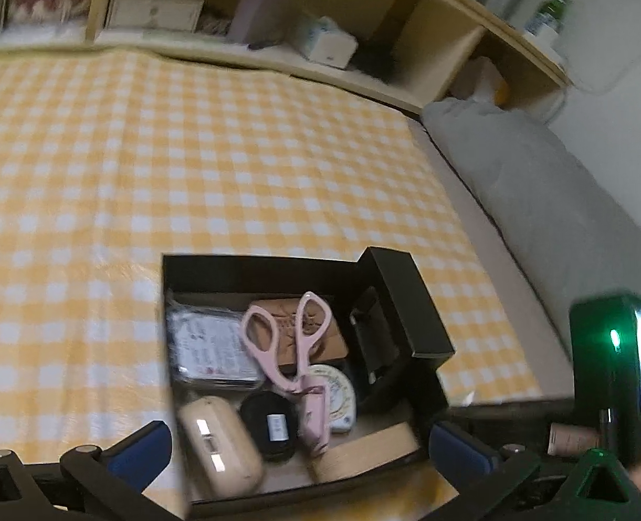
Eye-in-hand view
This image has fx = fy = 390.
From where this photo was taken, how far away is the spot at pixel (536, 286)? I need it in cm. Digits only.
58.9
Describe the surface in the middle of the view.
A yellow and white checkered cloth.
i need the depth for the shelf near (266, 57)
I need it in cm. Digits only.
66.3
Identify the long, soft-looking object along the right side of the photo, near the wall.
It looks like a grey cushion or bolster.
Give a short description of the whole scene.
An open black box holding pink scissors and several small items sits on a checkered covering, with gripper jaws at the bottom of the view. Wooden shelving with assorted objects runs along the back, and a grey cushion-like object lies at the right. A dark device with a glowing green light is at the right edge.
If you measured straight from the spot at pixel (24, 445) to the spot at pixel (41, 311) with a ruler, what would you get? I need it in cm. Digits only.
11.1
